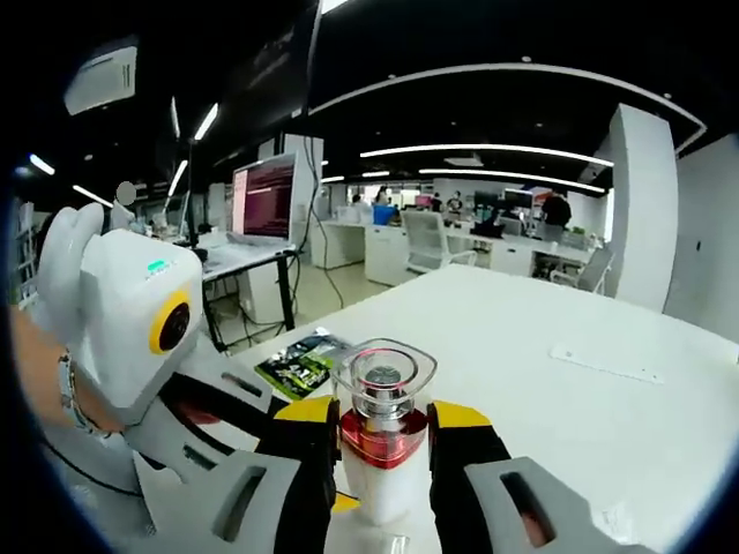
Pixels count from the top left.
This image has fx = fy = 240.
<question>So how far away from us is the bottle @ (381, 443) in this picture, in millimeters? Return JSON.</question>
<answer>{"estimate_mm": 89}</answer>
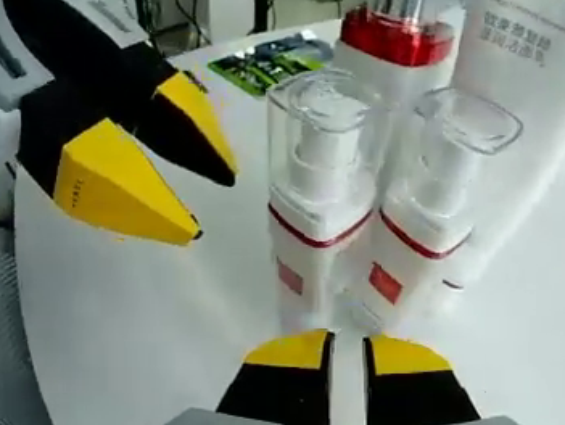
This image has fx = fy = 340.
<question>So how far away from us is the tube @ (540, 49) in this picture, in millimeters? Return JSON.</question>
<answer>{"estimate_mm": 65}</answer>
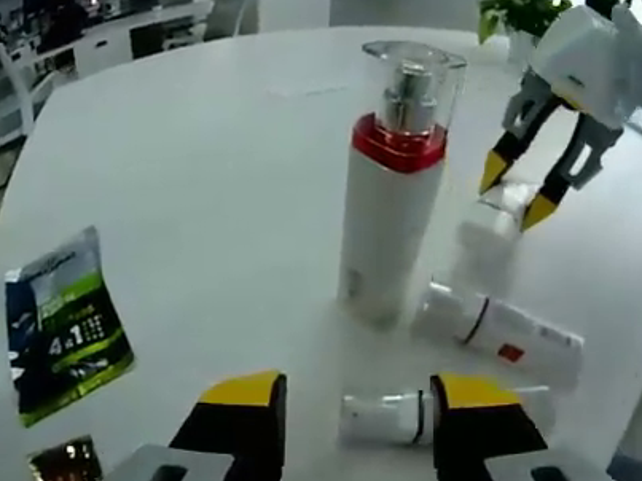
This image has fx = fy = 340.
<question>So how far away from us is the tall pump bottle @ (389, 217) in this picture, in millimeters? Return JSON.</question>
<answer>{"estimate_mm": 156}</answer>
